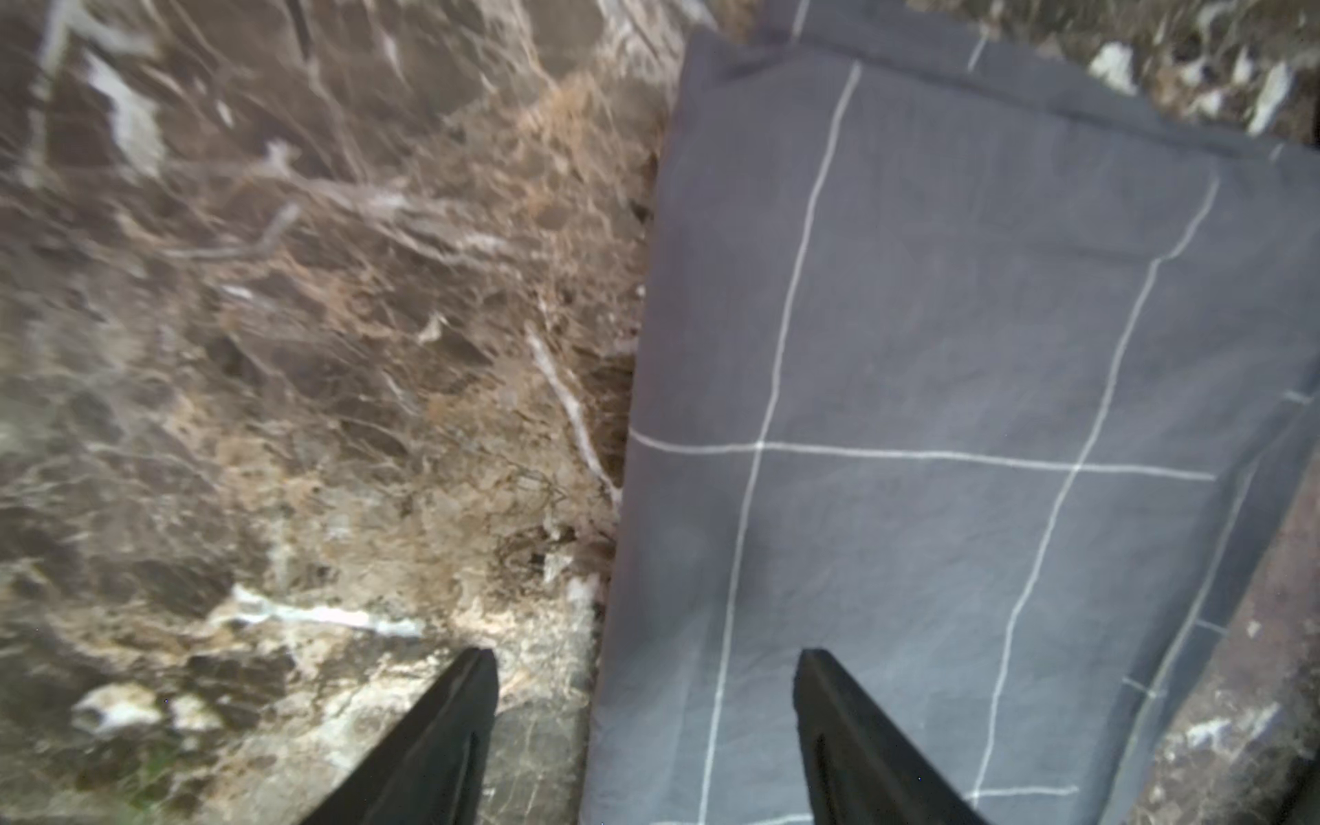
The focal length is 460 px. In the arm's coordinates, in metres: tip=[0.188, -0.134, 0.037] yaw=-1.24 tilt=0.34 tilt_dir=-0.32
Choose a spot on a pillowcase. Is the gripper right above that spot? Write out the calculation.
Pillowcase: at (928, 430)
Where the gripper would land: (628, 605)
Error right in the picture ≈ 0.071 m
Error up in the picture ≈ 0.042 m
Picture right, in the arm's axes = (cos(yaw), sin(yaw)) = (cos(-1.24), sin(-1.24)) = (0.325, -0.946)
Picture up, in the arm's axes = (-sin(yaw), cos(yaw)) = (0.946, 0.325)
Move = error right × picture right + error up × picture up = 0.071 × (0.325, -0.946) + 0.042 × (0.946, 0.325) = (0.063, -0.054) m
New position = tip + move = (0.188, -0.134) + (0.063, -0.054) = (0.251, -0.188) m
Distance to move = √(0.063² + (-0.054)²) = 0.083 m
Lined up (within 0.02 m)? 0.083 ≥ 0.02, so no
